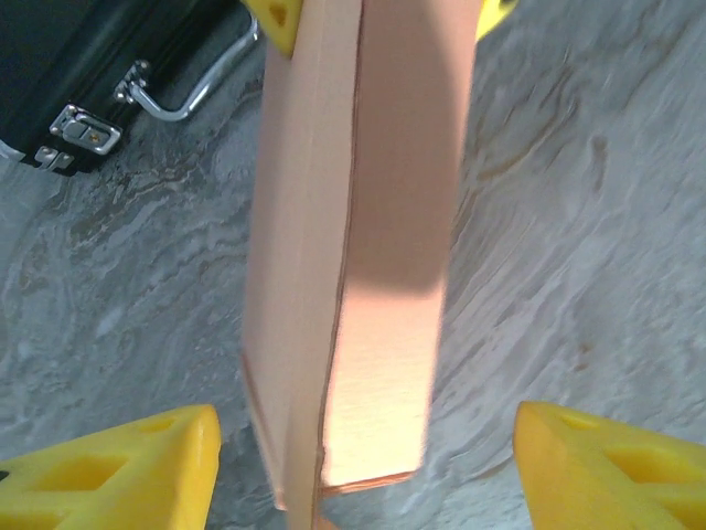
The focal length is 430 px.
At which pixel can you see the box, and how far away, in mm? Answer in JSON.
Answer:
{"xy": [364, 221], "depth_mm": 97}

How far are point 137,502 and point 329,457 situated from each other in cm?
5.0

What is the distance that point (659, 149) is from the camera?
0.170 metres

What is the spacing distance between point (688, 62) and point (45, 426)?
45.2 centimetres

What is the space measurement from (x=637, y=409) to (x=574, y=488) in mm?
119

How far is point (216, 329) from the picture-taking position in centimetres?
26.3

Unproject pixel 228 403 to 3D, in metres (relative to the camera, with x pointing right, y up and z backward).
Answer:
(-0.075, -0.080, -0.251)

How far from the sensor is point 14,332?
367mm

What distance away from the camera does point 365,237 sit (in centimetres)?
9.7

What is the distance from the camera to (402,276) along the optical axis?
102 mm

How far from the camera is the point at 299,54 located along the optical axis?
0.406ft

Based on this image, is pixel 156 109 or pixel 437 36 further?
pixel 156 109

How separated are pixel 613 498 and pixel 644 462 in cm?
1.7

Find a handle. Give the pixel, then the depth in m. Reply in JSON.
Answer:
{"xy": [202, 93], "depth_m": 0.289}

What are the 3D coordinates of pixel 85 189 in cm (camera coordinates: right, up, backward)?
(-22.3, 6.2, -35.0)

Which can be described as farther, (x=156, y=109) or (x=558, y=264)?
(x=156, y=109)

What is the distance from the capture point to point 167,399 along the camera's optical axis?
0.274m

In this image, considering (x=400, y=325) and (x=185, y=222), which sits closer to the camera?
(x=400, y=325)

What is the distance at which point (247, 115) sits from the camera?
0.277 metres
